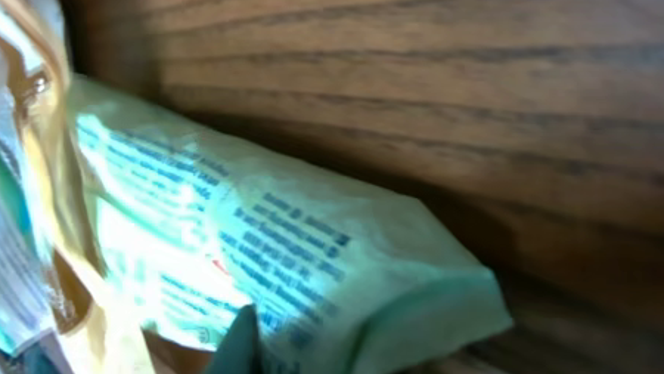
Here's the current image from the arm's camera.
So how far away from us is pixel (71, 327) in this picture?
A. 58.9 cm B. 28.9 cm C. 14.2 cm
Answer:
C. 14.2 cm
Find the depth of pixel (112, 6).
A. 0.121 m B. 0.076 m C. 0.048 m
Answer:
A. 0.121 m
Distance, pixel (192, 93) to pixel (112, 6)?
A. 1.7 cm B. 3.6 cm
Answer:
B. 3.6 cm
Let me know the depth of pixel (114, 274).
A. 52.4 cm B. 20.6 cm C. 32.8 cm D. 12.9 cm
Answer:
D. 12.9 cm
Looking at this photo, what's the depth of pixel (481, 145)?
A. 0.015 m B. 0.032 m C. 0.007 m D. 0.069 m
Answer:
D. 0.069 m
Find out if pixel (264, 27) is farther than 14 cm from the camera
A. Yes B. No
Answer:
B. No
